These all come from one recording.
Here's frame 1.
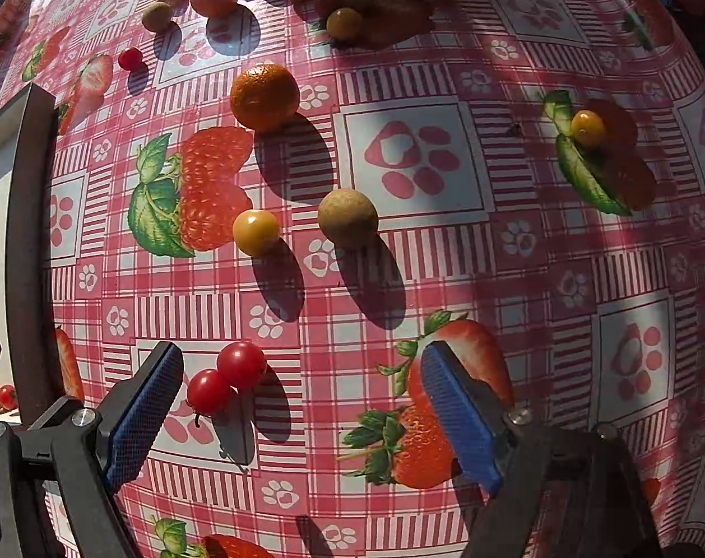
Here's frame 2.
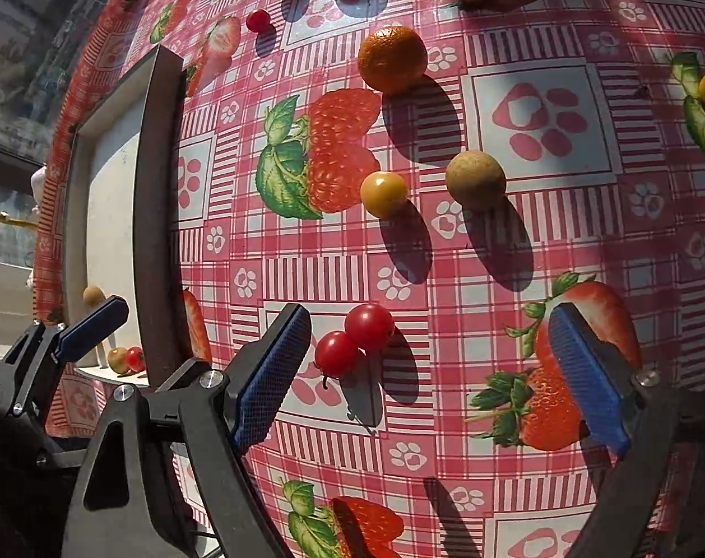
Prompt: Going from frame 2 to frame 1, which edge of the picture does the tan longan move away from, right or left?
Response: right

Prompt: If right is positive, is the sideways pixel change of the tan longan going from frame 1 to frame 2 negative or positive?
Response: positive

